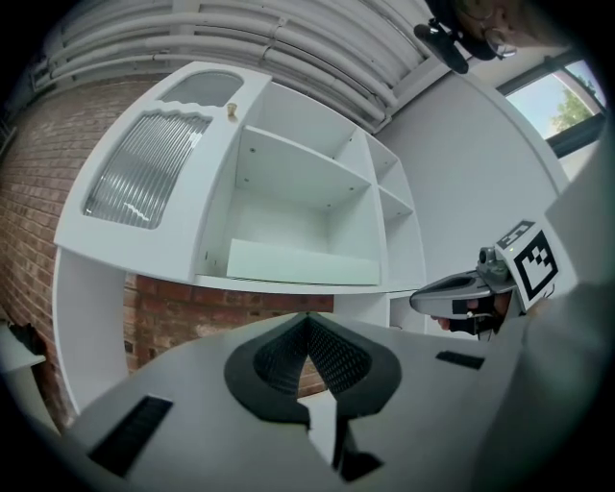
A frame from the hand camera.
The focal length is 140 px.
**Question:** depth from camera for the spot at pixel 384,181
Options: 145.7 centimetres | 664.0 centimetres | 68.2 centimetres | 311.0 centimetres
**Answer:** 68.2 centimetres

**Question:** Give the depth of the spot at pixel 363,213 relative to the camera.
Options: 43.0 centimetres | 28.3 centimetres
**Answer:** 43.0 centimetres

**Question:** The spot at pixel 374,161 from the spot at pixel 349,130, distance?
Options: 12.6 centimetres | 22.3 centimetres | 4.0 centimetres | 7.1 centimetres
**Answer:** 22.3 centimetres

**Question:** depth of the spot at pixel 349,130
Options: 196.2 centimetres | 100.1 centimetres | 51.1 centimetres | 26.1 centimetres
**Answer:** 51.1 centimetres

**Question:** How far is the spot at pixel 228,253 from where the picture was taken?
Options: 60.4 centimetres | 90.1 centimetres | 40.4 centimetres
**Answer:** 40.4 centimetres

**Question:** Checking: how far is the spot at pixel 349,159 from my camera right now?
Options: 92.3 centimetres | 53.4 centimetres
**Answer:** 53.4 centimetres

**Question:** Tell me the distance from the camera to the spot at pixel 374,161.
Options: 64.7 centimetres | 117.4 centimetres | 35.7 centimetres | 19.7 centimetres
**Answer:** 64.7 centimetres

